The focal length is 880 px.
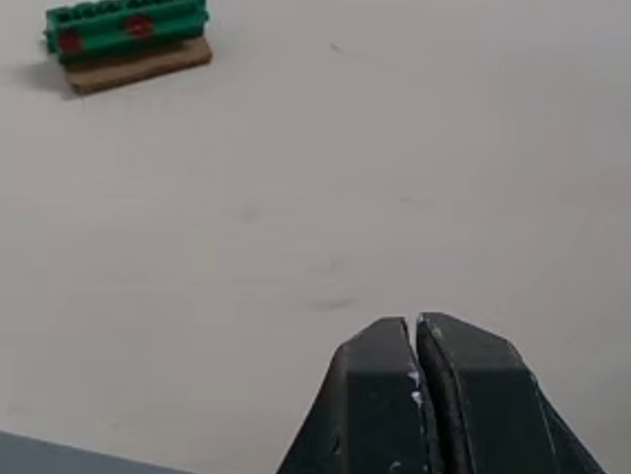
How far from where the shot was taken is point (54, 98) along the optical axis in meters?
0.245

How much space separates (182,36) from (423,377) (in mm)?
198

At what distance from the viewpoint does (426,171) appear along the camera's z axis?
24.1 centimetres

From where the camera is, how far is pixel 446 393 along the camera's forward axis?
76 millimetres

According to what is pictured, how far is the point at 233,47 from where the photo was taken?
26.7 cm

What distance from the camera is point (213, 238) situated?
218mm

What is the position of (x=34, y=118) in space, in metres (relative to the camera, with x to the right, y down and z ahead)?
(-0.076, -0.032, 0.239)

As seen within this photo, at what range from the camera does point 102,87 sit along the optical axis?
248 millimetres

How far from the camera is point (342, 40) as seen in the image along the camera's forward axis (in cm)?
27.5

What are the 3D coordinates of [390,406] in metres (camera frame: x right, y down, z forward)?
(0.006, 0.014, 0.073)

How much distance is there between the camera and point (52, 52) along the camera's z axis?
9.74 inches

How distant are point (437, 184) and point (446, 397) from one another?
0.548 feet

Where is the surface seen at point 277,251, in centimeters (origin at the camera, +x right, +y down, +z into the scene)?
(-0.9, 0.4, 21.7)

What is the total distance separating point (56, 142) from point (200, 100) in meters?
0.042

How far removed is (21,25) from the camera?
263 millimetres
